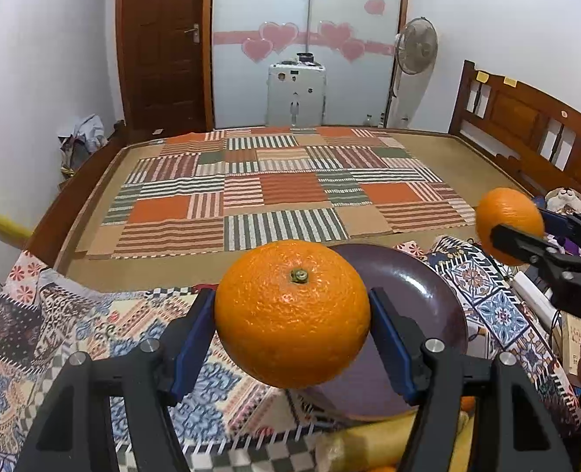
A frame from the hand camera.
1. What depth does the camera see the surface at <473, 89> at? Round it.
115 centimeters from the camera.
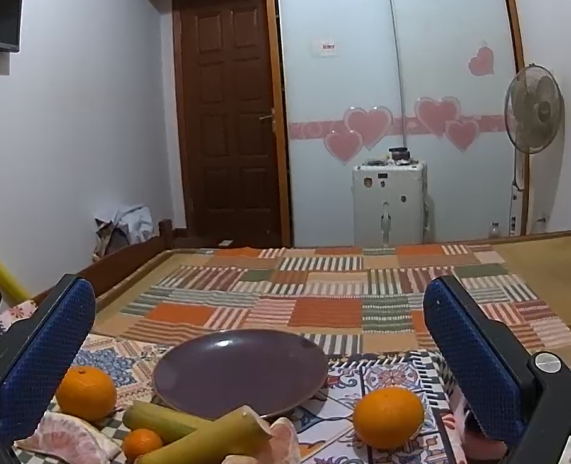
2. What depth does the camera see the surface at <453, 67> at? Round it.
199 centimeters from the camera.
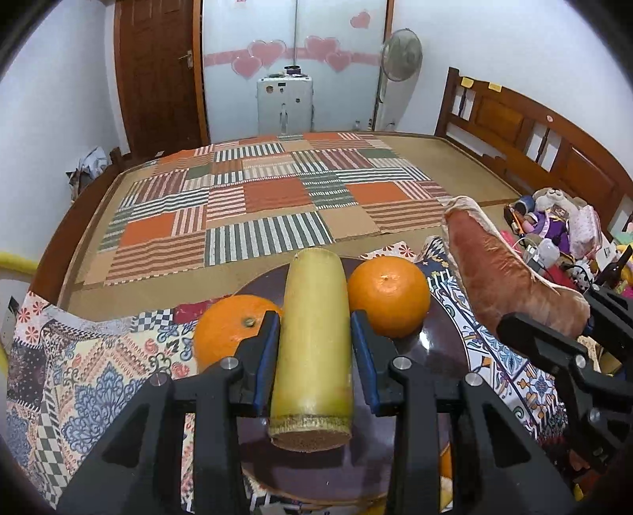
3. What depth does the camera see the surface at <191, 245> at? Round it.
52 centimeters from the camera.
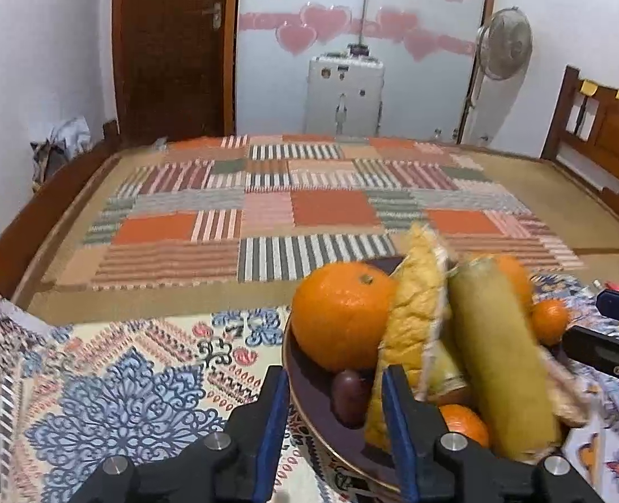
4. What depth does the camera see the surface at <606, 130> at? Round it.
100 centimeters from the camera.
